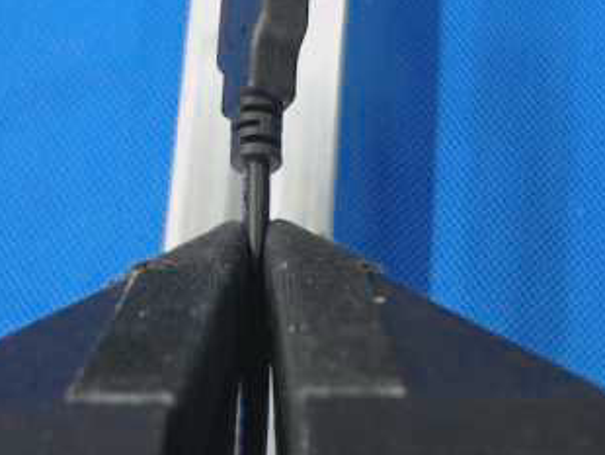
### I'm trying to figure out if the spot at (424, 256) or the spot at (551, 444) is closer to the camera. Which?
spot at (551, 444)

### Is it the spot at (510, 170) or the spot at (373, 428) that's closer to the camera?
spot at (373, 428)

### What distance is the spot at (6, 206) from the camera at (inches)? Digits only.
9.8

